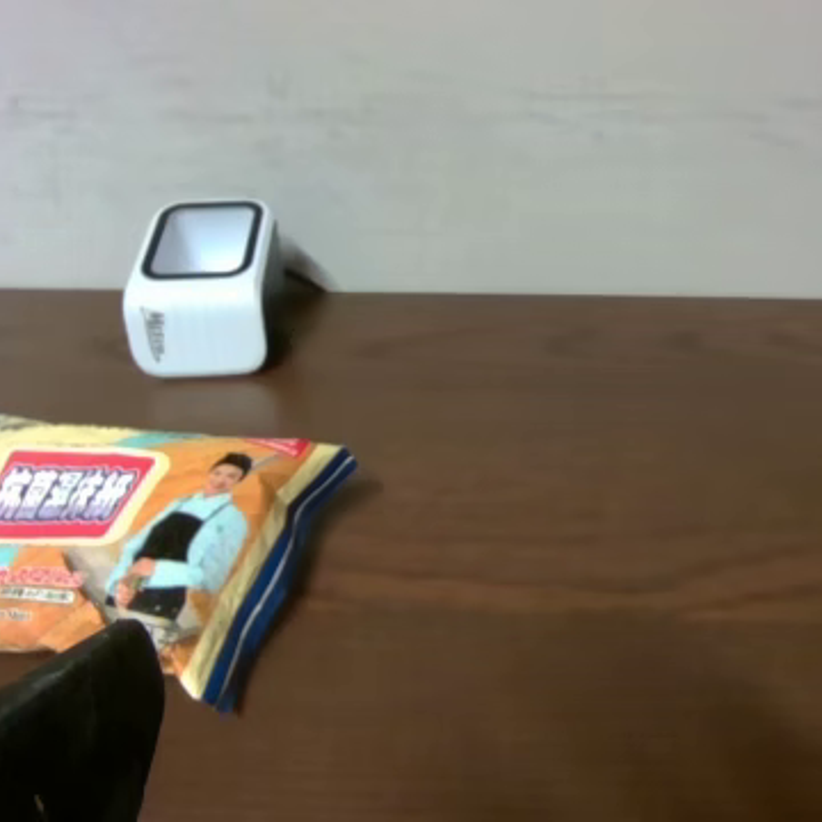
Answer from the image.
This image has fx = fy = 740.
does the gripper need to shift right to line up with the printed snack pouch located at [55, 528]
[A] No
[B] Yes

[A]

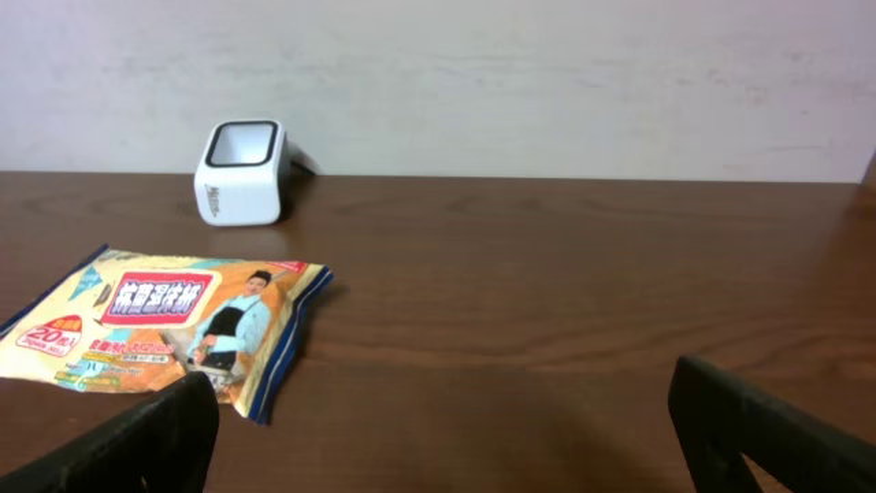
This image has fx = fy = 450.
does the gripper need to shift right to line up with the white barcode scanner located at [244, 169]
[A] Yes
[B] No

[B]

